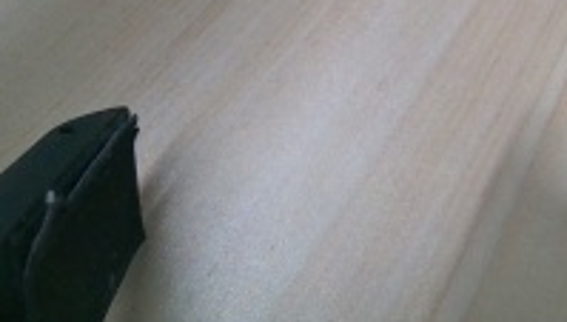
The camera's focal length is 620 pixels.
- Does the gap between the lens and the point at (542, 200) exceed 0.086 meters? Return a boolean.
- true
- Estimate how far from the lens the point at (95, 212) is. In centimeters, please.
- Looks like 8.1 centimeters.
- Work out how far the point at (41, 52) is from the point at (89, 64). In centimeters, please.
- My estimate is 1.0 centimeters.
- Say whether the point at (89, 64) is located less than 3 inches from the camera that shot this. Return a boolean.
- false
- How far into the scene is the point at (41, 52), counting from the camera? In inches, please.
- That's 4.9 inches.
